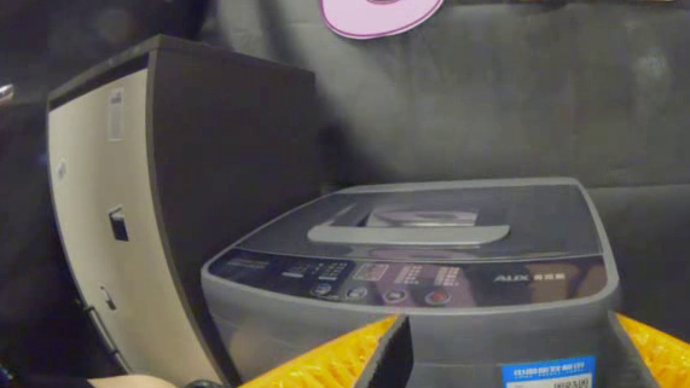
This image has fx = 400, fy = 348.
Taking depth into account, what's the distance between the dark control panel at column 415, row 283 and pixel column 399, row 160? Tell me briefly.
Roughly 44.2 centimetres.
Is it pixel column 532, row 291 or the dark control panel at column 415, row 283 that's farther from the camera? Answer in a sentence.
The dark control panel at column 415, row 283 is the farther one.
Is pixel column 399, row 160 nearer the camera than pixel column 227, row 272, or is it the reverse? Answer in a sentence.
Pixel column 227, row 272 sits closer.
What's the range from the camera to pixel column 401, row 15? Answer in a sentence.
It's 64.5 centimetres away.
